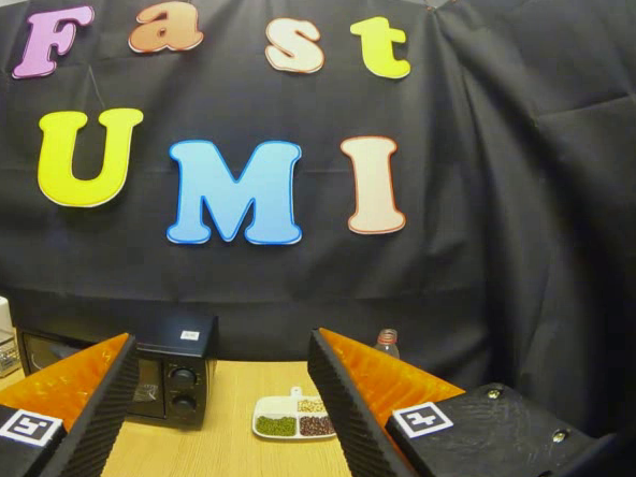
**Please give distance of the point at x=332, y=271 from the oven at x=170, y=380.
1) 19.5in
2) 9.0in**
1) 19.5in

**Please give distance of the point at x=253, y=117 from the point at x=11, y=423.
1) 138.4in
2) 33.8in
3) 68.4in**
2) 33.8in

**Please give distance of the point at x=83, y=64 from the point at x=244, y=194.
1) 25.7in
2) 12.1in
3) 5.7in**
1) 25.7in

